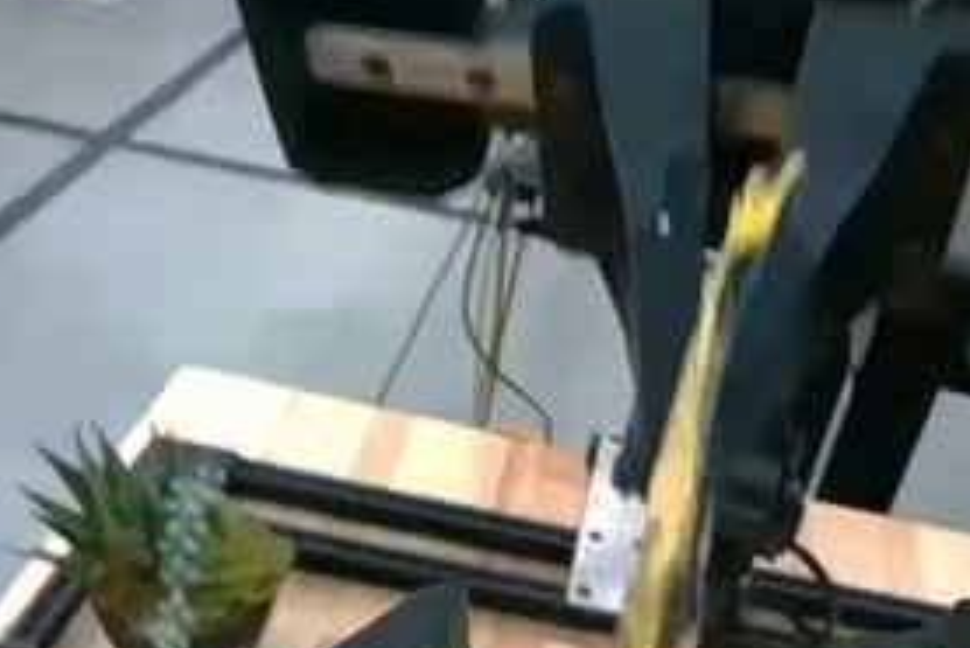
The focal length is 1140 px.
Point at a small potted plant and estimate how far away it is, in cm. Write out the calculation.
Pixel: (180, 562)
Endpoints: (40, 449), (252, 643)
Span in the image = sqrt((252 - 40)^2 + (643 - 449)^2) = 287 px
True span ≈ 15.1 cm
Distance from the camera = focal length * true span / span in the image = 1140 * 15.1 / 287 = 60.0 cm
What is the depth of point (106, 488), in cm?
58.8
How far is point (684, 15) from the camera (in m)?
0.175
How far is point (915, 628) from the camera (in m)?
0.755
